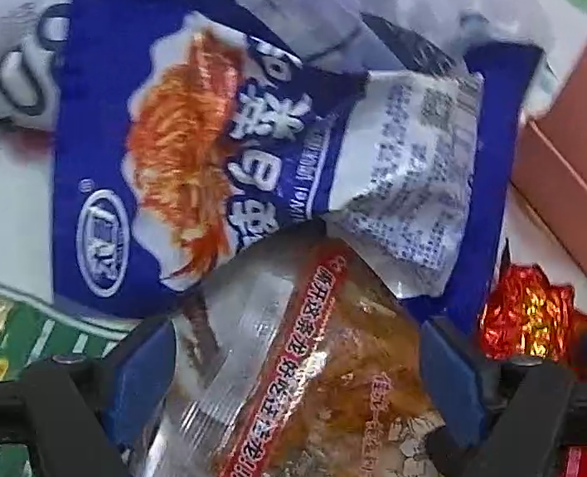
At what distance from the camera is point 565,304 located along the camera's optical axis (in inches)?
7.80

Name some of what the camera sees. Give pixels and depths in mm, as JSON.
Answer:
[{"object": "blue printed bag", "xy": [218, 146], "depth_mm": 182}]

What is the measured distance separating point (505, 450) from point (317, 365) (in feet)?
0.383

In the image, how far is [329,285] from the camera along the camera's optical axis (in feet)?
0.670

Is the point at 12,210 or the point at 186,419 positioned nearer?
the point at 186,419

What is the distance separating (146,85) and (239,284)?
0.069 m

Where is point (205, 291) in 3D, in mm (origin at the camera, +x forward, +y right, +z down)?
(196, -28, 17)

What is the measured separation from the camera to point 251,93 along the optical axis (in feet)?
0.594

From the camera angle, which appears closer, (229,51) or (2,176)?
(229,51)

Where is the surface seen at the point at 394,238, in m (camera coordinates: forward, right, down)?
(0.196, 0.032, 0.000)

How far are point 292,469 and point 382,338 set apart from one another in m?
0.053

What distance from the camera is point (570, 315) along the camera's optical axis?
0.654 ft

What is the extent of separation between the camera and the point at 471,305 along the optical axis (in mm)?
203

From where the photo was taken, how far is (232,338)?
0.189 meters

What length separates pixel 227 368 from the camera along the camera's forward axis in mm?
184

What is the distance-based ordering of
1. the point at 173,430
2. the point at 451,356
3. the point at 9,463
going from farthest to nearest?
the point at 173,430 > the point at 9,463 > the point at 451,356

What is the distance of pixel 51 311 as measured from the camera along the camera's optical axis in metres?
0.176
